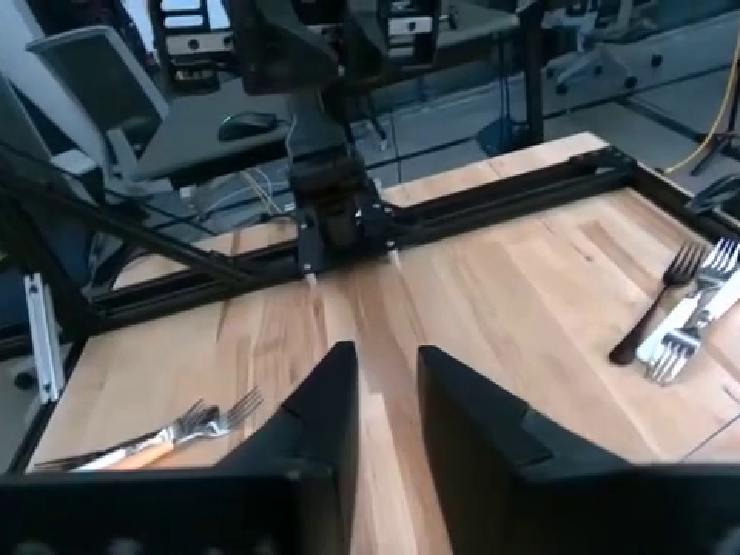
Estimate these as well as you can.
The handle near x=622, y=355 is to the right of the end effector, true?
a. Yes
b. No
a
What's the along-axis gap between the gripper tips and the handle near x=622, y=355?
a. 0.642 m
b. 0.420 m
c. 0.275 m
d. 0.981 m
c
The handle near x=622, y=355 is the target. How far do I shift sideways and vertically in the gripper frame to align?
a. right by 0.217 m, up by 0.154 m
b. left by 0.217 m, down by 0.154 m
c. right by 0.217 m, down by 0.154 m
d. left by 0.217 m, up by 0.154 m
c
